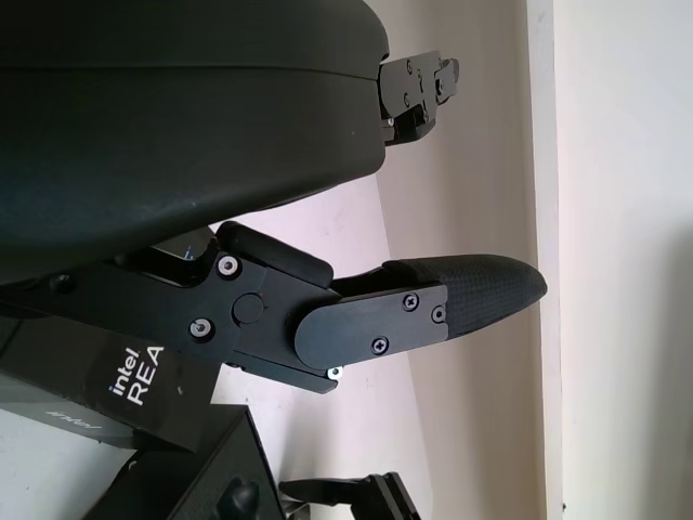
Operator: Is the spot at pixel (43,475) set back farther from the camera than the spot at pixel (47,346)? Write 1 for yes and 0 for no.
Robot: 1
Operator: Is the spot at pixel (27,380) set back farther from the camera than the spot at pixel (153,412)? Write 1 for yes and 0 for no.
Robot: 0
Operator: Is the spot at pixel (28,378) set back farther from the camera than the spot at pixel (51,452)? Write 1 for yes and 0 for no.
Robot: 0
